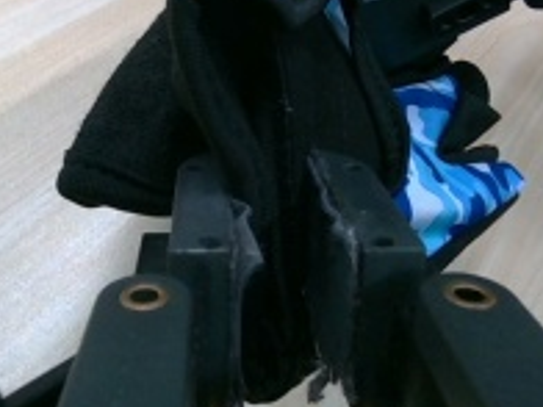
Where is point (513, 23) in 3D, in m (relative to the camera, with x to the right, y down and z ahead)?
(0.113, -0.084, 0.284)

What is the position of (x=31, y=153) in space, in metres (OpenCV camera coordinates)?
(-0.071, -0.015, 0.171)

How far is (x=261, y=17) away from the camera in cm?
8.9

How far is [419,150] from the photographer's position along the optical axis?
0.149 meters

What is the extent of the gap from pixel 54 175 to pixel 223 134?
0.101 m

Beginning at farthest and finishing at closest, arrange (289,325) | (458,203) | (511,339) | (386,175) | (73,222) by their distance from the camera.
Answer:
1. (73,222)
2. (458,203)
3. (386,175)
4. (289,325)
5. (511,339)

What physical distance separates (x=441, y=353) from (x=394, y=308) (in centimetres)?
1.2

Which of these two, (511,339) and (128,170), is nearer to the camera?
(511,339)

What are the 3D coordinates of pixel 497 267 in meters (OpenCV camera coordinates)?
(0.074, 0.021, 0.207)

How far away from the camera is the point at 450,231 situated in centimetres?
14.0

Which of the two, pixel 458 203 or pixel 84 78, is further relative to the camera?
pixel 84 78

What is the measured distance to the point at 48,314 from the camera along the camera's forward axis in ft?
0.493

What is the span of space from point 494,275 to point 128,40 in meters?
0.147

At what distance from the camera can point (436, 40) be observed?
0.481 ft

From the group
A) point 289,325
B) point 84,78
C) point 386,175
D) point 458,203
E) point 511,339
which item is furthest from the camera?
point 84,78

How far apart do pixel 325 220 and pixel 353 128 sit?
0.091 feet

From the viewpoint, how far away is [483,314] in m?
0.067

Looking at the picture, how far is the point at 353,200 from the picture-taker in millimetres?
84

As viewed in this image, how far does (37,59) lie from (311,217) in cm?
13.8

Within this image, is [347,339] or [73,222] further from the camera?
[73,222]

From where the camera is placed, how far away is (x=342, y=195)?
8.5 centimetres

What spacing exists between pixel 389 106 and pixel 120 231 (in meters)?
0.089

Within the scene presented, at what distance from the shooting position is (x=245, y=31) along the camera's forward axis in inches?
3.52
